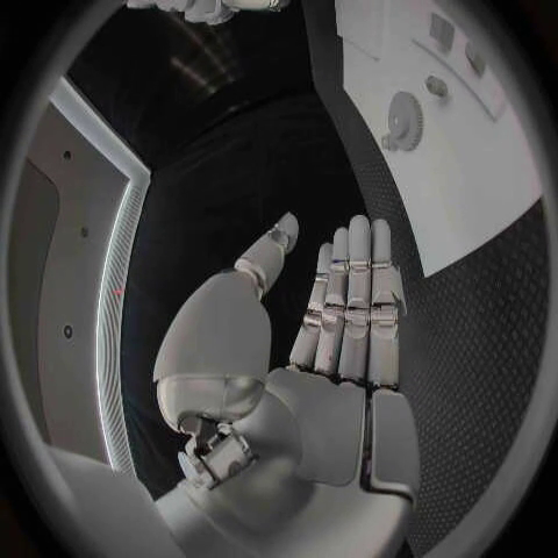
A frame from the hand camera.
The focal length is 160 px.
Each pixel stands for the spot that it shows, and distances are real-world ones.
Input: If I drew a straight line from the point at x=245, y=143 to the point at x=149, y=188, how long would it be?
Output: 148 cm
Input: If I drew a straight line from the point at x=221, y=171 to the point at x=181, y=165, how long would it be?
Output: 72 cm
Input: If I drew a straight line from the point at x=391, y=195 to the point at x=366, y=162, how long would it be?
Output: 11 cm
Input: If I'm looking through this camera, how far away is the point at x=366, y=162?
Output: 28 cm
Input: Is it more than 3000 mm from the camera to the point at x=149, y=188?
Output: No
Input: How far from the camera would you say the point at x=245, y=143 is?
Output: 102 cm
